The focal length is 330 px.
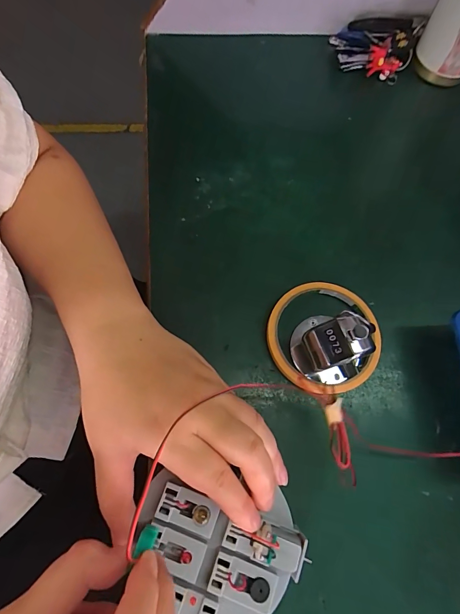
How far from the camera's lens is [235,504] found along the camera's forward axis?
0.19m

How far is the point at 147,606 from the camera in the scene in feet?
0.49

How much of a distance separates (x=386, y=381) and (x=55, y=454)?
30.8 centimetres

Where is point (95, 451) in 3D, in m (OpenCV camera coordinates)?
(-0.082, 0.088, 0.203)

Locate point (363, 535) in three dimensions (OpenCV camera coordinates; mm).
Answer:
(92, 157, 230)

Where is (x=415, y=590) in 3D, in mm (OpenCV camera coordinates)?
(122, 186, 220)

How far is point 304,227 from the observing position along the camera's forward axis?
0.31 metres

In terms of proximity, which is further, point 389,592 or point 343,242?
point 343,242

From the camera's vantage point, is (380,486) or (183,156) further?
(183,156)

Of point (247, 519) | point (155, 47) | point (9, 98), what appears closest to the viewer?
point (247, 519)

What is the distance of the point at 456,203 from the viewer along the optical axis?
12.56 inches

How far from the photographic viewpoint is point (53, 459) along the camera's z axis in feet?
1.05

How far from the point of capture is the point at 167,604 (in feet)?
0.54

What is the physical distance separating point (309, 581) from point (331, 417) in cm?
11.1

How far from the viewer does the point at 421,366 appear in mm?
274

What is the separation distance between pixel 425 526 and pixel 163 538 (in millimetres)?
180

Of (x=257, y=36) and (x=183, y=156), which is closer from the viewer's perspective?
(x=183, y=156)

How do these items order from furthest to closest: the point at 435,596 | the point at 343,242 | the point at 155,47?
the point at 155,47 > the point at 343,242 > the point at 435,596

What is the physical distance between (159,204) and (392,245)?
21.8cm

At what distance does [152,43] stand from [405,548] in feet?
1.69

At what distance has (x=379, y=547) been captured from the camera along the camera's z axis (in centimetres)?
22.7

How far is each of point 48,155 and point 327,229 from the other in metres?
0.26

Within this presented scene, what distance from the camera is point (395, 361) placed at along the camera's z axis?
27.3 cm
